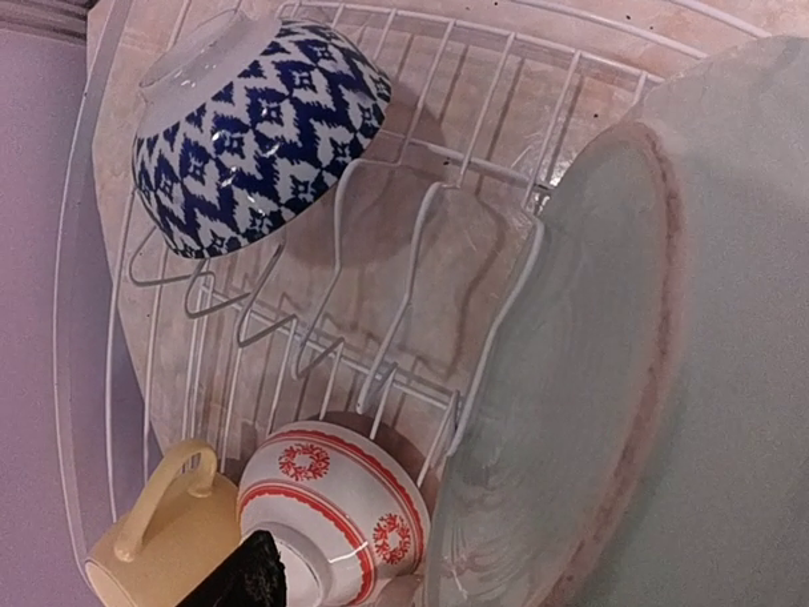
Poking the yellow mug so it moves toward the image's vertical centre line: right or left side? Answer: left
After spinning the image half a turn, is the yellow mug on the right-hand side? Answer: yes
If the blue-and-white patterned bowl located at 261,109 were pushed sideways toward the image's middle, would it go left or right? Answer: right
